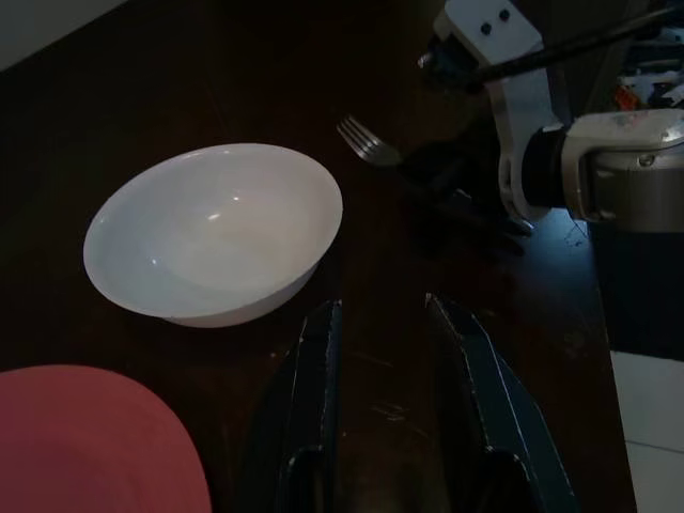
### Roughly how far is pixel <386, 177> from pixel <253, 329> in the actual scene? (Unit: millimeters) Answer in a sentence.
The Euclidean distance from pixel <386, 177> to pixel <253, 329> measures 160 mm.

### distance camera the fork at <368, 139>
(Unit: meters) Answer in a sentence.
The distance from the camera to the fork at <368, 139> is 0.376 m.

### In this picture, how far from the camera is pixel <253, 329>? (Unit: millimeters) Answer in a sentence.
Seen from the camera, pixel <253, 329> lies at a depth of 246 mm.

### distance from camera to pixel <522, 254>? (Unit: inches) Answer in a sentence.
Pixel <522, 254> lies at roughly 10.9 in from the camera.

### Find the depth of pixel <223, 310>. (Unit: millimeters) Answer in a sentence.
The camera sees pixel <223, 310> at a depth of 216 mm.

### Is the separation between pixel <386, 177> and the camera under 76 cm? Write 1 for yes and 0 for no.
1

